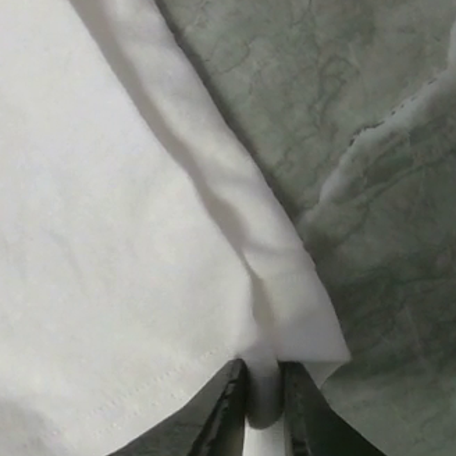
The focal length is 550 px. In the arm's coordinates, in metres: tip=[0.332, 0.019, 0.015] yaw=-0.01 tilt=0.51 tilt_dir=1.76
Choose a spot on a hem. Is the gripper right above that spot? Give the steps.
Hem: pixel (287, 324)
Spot straight below the gripper: (264, 374)
Gap right in the picture ≈ 0.007 m
Gap up in the picture ≈ 0.014 m
Picture right, in the arm's axes = (cos(yaw), sin(yaw)) = (cos(-0.01), sin(-0.01)) = (1.000, -0.010)
Picture up, in the arm's axes = (-sin(yaw), cos(yaw)) = (0.010, 1.000)
Move = gap right × picture right + gap up × picture up = 0.007 × (1.000, -0.010) + 0.014 × (0.010, 1.000) = (0.007, 0.014) m
Target = tip + move = (0.332, 0.019) + (0.007, 0.014) = (0.339, 0.033) m
Distance to move = √(0.007² + 0.014²) = 0.016 m
Lined up (within 0.02 m)? 0.016 < 0.02, so yes
